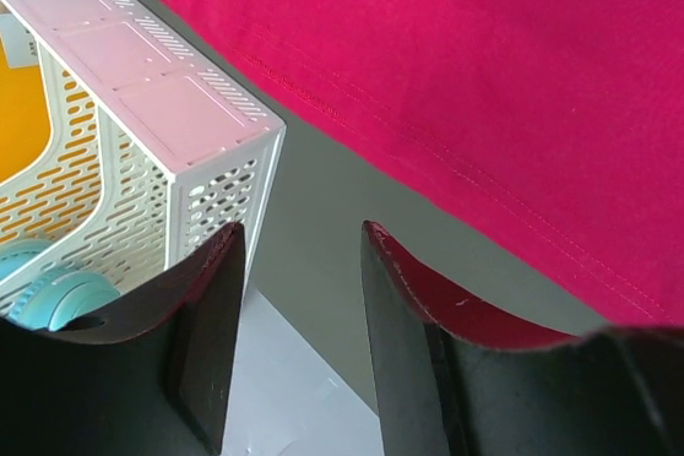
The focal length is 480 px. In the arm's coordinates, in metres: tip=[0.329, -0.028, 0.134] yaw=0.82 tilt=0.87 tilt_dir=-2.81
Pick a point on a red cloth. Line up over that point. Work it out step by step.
Red cloth: pixel (478, 31)
Going straight down, the gripper lands at: (482, 130)
Offset right in the picture ~ -0.010 m
Offset up in the picture ~ 0.043 m
Picture right, in the arm's axes = (cos(yaw), sin(yaw)) = (cos(0.82), sin(0.82)) = (0.682, 0.731)
Picture up, in the arm's axes = (-sin(yaw), cos(yaw)) = (-0.731, 0.682)
Move = offset right * picture right + offset up * picture up = -0.010 * (0.682, 0.731) + 0.043 * (-0.731, 0.682) = (-0.038, 0.022) m
Goal = tip + move = (0.329, -0.028) + (-0.038, 0.022) = (0.291, -0.006) m
Length of the move = sqrt((-0.038)**2 + 0.022**2) = 0.044 m
Lined up before moving (within 0.02 m)? 0.044 >= 0.02, so no
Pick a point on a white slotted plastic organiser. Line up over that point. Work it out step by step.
White slotted plastic organiser: pixel (159, 156)
Going straight down, the gripper lands at: (482, 130)
Offset right in the picture ~ -0.143 m
Offset up in the picture ~ -0.034 m
Picture right, in the arm's axes = (cos(yaw), sin(yaw)) = (cos(0.82), sin(0.82)) = (0.682, 0.731)
Picture up, in the arm's axes = (-sin(yaw), cos(yaw)) = (-0.731, 0.682)
Move = offset right * picture right + offset up * picture up = -0.143 * (0.682, 0.731) + (-0.034) * (-0.731, 0.682) = (-0.073, -0.128) m
Goal = tip + move = (0.329, -0.028) + (-0.073, -0.128) = (0.256, -0.156) m
Length of the move = sqrt((-0.073)**2 + (-0.128)**2) = 0.147 m
Lined up before moving (within 0.02 m)? 0.147 >= 0.02, so no
